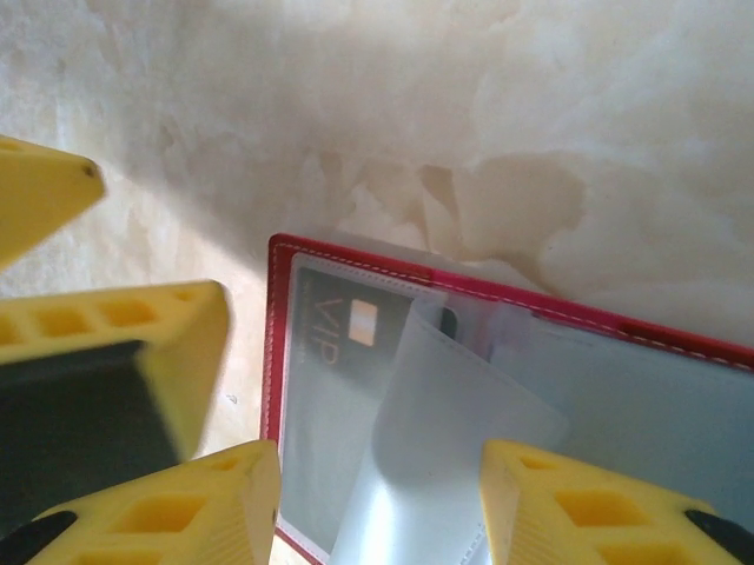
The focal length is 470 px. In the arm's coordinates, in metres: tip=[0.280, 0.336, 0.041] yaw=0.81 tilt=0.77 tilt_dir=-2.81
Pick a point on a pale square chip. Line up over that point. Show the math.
Pale square chip: pixel (363, 323)
Where the gripper would land: (436, 430)
Gap right in the picture ~ -0.029 m
Gap up in the picture ~ 0.021 m
Picture right, in the arm's axes = (cos(yaw), sin(yaw)) = (cos(0.81), sin(0.81)) = (0.689, 0.724)
Picture up, in the arm's axes = (-sin(yaw), cos(yaw)) = (-0.724, 0.689)
Move = gap right * picture right + gap up * picture up = -0.029 * (0.689, 0.724) + 0.021 * (-0.724, 0.689) = (-0.035, -0.007) m
Goal = tip + move = (0.280, 0.336) + (-0.035, -0.007) = (0.245, 0.329) m
Length of the move = sqrt((-0.035)**2 + (-0.007)**2) = 0.036 m
Already lined up (within 0.02 m)? 0.036 >= 0.02, so no
